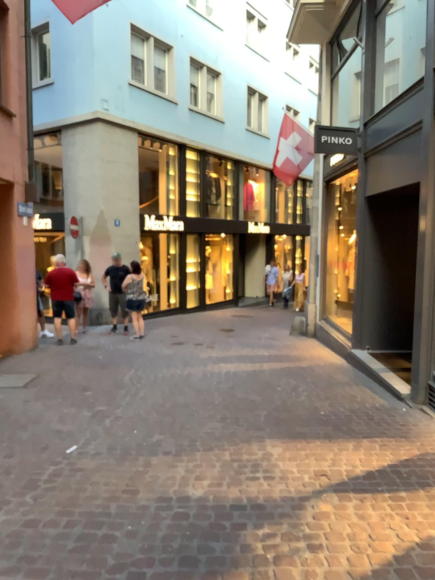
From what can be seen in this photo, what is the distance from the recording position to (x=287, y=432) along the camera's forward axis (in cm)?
413

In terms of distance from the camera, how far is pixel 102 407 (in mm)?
4883

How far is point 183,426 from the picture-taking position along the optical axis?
14.3 feet

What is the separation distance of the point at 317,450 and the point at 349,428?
661 mm

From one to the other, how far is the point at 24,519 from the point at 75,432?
1.47m

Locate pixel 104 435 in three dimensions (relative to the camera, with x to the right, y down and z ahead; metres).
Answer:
(-0.93, 1.26, 4.07)

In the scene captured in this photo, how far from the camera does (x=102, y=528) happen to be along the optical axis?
8.41 feet

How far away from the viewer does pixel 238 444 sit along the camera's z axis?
3873 mm

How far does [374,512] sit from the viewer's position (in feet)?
8.89

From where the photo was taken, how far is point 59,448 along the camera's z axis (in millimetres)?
3727

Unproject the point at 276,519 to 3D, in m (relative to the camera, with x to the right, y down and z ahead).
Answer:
(0.32, 1.27, 2.64)

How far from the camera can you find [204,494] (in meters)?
2.97

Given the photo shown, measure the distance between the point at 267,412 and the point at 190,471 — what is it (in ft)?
5.20

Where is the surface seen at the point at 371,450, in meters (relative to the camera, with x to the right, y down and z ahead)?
(1.16, 1.25, 3.67)

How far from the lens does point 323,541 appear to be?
2.41 m
